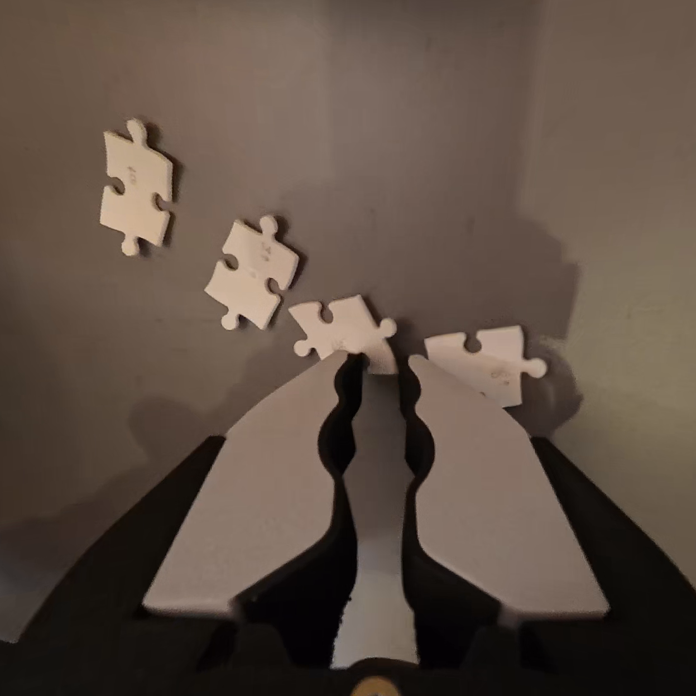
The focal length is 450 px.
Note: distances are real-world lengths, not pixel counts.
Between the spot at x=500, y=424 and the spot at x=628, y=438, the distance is 61 millimeters.
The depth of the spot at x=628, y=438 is 126 millimeters.
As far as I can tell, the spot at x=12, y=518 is 288 millimeters from the camera.
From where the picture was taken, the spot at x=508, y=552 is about 65 millimeters away.
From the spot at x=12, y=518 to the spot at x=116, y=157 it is 252 millimeters.
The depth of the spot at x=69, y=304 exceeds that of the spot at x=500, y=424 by 103 millimeters.
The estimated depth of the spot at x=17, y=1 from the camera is 157 millimeters.
